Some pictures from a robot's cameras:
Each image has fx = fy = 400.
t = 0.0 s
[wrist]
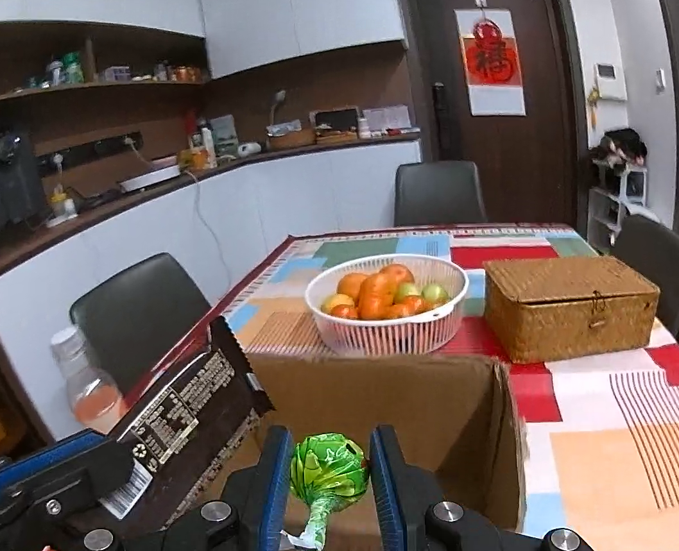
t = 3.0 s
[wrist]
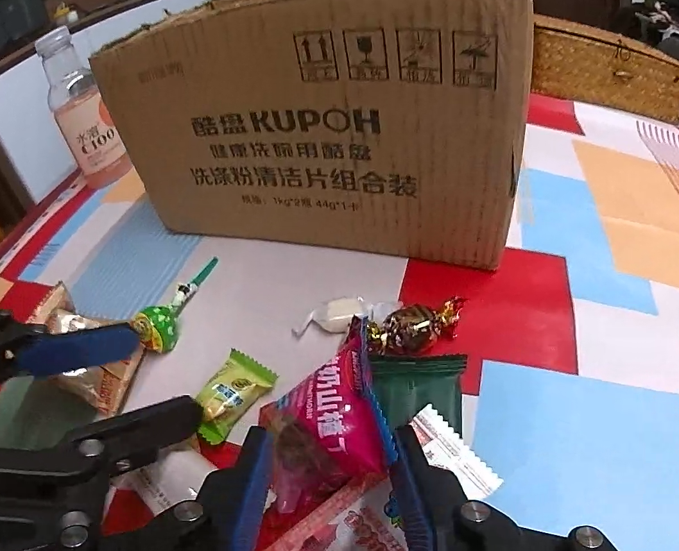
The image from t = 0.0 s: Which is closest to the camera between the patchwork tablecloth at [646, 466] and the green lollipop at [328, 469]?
the green lollipop
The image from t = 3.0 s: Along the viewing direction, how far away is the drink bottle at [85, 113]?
1.1 ft
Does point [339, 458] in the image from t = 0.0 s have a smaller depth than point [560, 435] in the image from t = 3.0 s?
yes
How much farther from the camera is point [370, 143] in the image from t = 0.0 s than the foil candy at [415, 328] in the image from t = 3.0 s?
5.6 ft
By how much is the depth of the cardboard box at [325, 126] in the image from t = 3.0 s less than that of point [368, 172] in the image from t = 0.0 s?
5.8 ft
